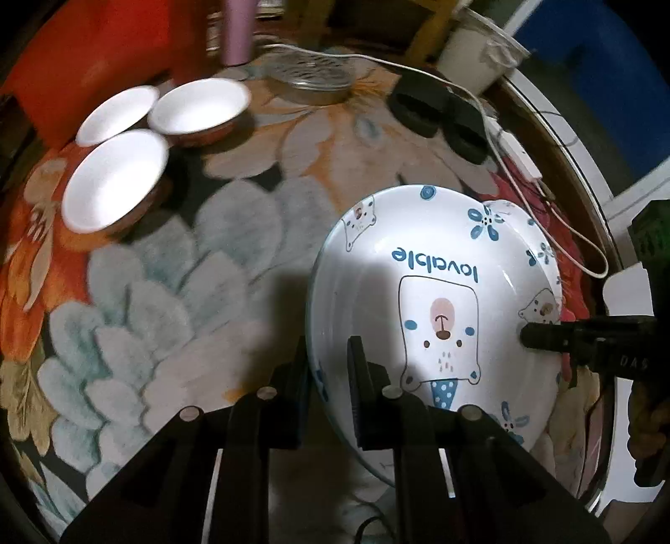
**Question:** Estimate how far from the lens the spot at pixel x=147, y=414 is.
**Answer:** 5.7 in, roughly.

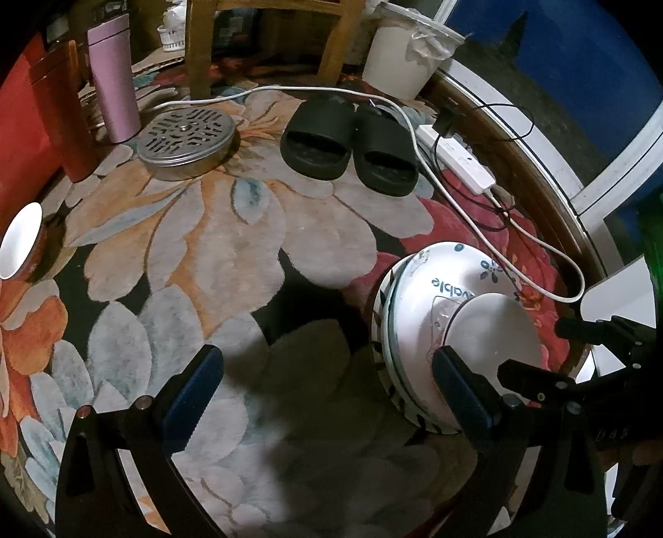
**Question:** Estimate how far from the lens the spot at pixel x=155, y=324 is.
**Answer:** 7.5 in, roughly.

